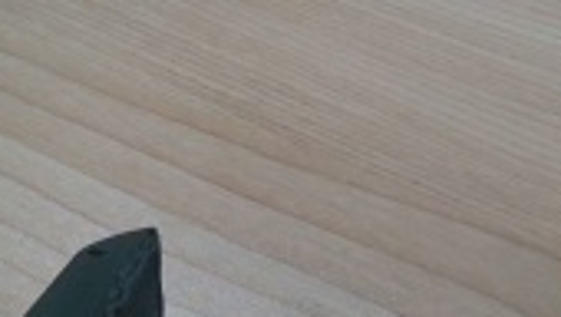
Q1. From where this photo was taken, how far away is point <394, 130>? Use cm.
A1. Approx. 15.6 centimeters.

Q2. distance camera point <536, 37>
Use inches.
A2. Approx. 6.8 inches.

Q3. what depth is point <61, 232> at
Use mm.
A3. Approx. 145 millimeters.

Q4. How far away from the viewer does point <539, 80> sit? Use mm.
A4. Approx. 163 millimeters.

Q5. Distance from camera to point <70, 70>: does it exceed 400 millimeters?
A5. Nope.

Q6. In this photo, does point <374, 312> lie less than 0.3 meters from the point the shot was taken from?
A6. Yep.

